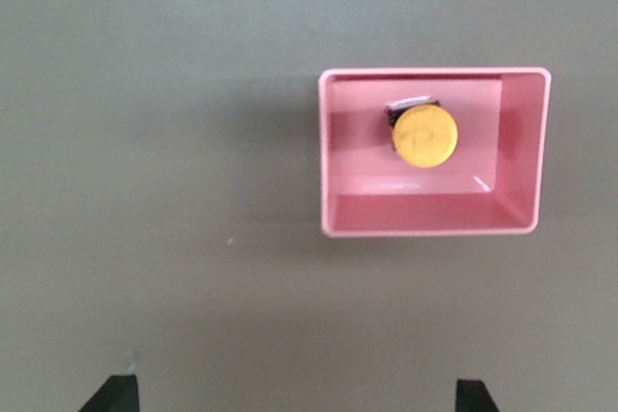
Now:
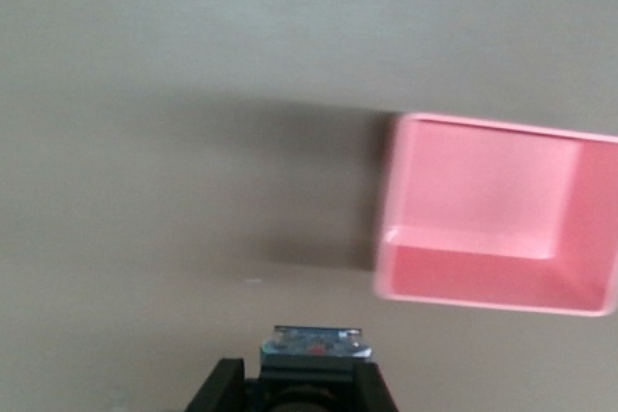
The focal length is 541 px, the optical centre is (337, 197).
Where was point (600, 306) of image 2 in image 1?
[530, 223]
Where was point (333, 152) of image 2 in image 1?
[280, 118]
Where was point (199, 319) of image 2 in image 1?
[188, 280]
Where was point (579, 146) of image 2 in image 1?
[497, 82]
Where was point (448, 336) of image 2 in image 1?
[411, 272]
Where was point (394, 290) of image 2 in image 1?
[335, 228]
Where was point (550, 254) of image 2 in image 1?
[491, 186]
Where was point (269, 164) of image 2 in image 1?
[226, 136]
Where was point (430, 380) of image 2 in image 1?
[401, 314]
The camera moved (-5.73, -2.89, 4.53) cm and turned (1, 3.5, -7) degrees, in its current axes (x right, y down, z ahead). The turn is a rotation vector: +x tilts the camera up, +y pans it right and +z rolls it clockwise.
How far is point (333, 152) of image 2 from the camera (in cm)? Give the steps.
Same point in image 1: (280, 118)
Lens distortion: small
Corrected for the turn = (280, 118) rotated by (-1, -3.5, 7) degrees = (256, 119)
Parallax in x = 256 - 333 = -77 px
Pixels from centre = 256 - 337 = -81 px
Depth = (focal length * move right - pixels from centre * move ahead) / parallax = (541 * (-5.73) - (-81) * 4.53) / (-77) = (-3099.93 - (-366.93)) / (-77) = -2733 / (-77) = 35.5 cm
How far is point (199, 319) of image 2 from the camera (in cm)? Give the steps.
Same point in image 1: (188, 280)
Lens distortion: small
Corrected for the turn = (188, 280) rotated by (-1, -3.5, 7) degrees = (142, 270)
Parallax in x = 142 - 199 = -57 px
Pixels from centre = 142 - 337 = -195 px
Depth = (focal length * move right - pixels from centre * move ahead) / parallax = (541 * (-5.73) - (-195) * 4.53) / (-57) = (-3099.93 - (-883.35)) / (-57) = -2216.58 / (-57) = 38.9 cm
